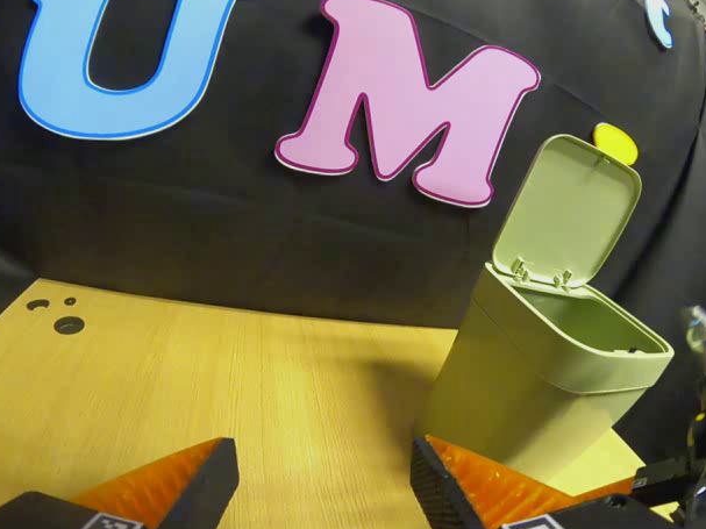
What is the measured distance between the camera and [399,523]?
32.5cm

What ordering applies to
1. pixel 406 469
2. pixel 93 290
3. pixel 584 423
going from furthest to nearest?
pixel 93 290 → pixel 406 469 → pixel 584 423

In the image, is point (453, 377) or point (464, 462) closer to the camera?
point (464, 462)

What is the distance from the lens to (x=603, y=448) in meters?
0.507

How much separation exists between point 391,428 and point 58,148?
67.9cm

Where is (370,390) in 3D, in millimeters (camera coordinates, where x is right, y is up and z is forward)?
(30, -224, 557)

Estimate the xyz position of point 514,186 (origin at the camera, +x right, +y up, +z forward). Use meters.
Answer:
(0.281, 0.154, 0.593)

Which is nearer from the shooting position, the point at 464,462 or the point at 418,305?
the point at 464,462

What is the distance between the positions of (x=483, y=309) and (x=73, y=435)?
50.6 centimetres

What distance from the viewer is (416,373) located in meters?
0.627

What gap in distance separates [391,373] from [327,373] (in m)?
0.116

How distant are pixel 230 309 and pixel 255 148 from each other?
0.336 meters

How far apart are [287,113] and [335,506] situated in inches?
21.91

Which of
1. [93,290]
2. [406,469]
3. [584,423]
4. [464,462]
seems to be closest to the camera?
[464,462]

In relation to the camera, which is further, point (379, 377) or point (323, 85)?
point (379, 377)

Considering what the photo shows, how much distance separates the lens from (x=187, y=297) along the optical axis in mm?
601

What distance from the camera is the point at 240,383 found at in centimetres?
48.9

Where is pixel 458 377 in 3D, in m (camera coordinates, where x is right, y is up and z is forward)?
(0.131, -0.154, 0.423)

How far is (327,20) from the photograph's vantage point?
39.6 cm

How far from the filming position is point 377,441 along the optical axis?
17.83 inches

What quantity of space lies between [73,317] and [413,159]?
62.0cm

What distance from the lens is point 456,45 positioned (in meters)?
0.447

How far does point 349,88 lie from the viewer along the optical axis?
1.498ft
